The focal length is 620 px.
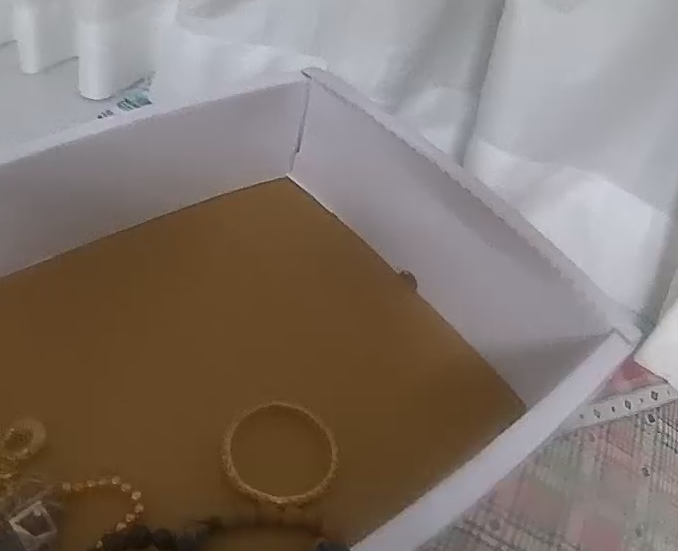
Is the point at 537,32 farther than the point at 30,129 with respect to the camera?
No

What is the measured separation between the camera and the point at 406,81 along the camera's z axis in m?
0.474

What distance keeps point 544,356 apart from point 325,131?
23.0 centimetres

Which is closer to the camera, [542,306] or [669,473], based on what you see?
[542,306]

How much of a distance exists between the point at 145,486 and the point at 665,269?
43.8 centimetres

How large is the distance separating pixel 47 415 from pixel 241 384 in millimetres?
117

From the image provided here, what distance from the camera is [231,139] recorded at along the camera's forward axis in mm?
450

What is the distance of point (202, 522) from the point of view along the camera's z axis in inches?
11.35

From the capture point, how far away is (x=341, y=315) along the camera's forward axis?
42.2 cm

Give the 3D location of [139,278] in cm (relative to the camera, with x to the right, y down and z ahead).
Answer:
(-13.5, 0.1, 40.4)

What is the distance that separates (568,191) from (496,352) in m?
0.162

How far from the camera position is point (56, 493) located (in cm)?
28.2

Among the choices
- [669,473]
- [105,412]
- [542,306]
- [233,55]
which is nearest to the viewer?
[105,412]

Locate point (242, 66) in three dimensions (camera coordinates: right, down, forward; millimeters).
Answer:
(-74, -183, 512)

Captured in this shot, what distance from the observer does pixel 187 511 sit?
297 millimetres

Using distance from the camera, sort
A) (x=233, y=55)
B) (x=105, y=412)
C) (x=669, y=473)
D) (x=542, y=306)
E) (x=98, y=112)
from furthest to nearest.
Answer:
1. (x=98, y=112)
2. (x=233, y=55)
3. (x=669, y=473)
4. (x=542, y=306)
5. (x=105, y=412)

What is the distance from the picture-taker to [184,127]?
1.352 feet

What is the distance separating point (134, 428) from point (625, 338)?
11.44 inches

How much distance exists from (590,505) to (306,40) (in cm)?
40.3

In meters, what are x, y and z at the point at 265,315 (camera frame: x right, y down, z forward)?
(-0.049, 0.027, 0.407)

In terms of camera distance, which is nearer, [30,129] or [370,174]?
[370,174]

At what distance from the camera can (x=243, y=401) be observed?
355 millimetres

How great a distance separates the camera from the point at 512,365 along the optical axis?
40.9 cm
